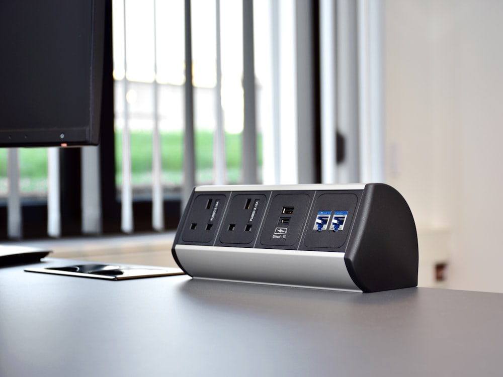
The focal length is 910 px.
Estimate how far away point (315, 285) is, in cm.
94.2
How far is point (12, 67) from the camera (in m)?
1.258
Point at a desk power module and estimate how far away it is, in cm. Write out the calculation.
Pixel: (301, 236)
Opposite edges: (178, 231), (415, 242)
Size in pixels = √((415 − 178)² + (242 − 231)²) = 237 px
True size ≈ 25.0 cm
Depth = focal length × true size ÷ size in pixels = 910 × 25.0 ÷ 237 = 96.0 cm
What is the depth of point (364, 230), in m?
0.905
